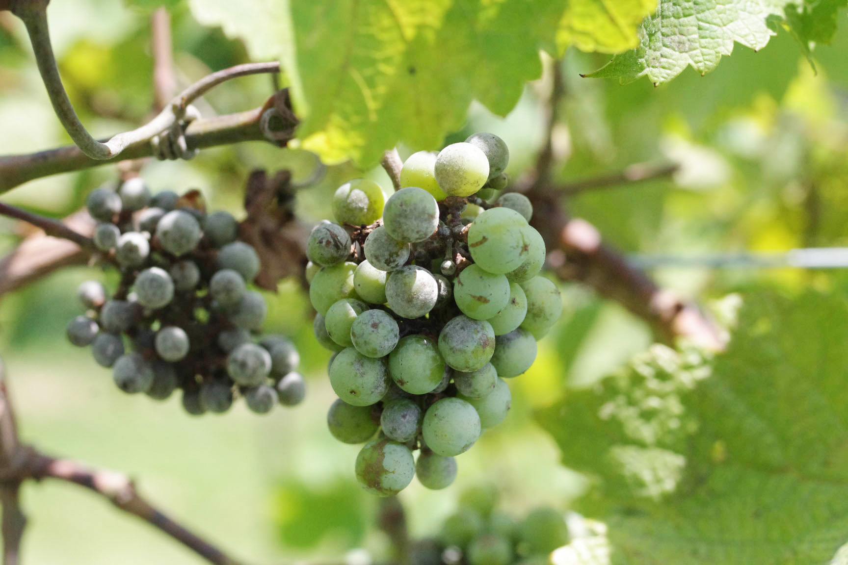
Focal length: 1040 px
<question>Point x=172, y=230 or the green grape berry at x=450, y=426, farther from camera?
A. point x=172, y=230
B. the green grape berry at x=450, y=426</question>
<answer>A</answer>
<question>Quick one: depth of the grape cluster at x=428, y=309?
A. 11.8cm
B. 22.9cm</question>
<answer>B</answer>
<question>Work out how far the unripe grape at x=498, y=240 is from the camera's viewpoint.
A. 32.2cm
B. 22.3cm
C. 15.4cm</question>
<answer>B</answer>
<question>Give an estimate of the distance between the grape cluster at x=428, y=309 and the green grape berry at x=450, y=426.</question>
<answer>2.7cm</answer>
<question>Tell me the distance from the viewpoint to point x=452, y=338.
A. 12.6cm
B. 23.0cm</question>
<answer>B</answer>
<question>Quick one: depth of point x=363, y=379?
A. 51.0cm
B. 34.4cm
C. 23.3cm
D. 75.5cm</question>
<answer>C</answer>
<question>Under 44cm from the camera, point x=363, y=134?
A. No
B. Yes</question>
<answer>B</answer>
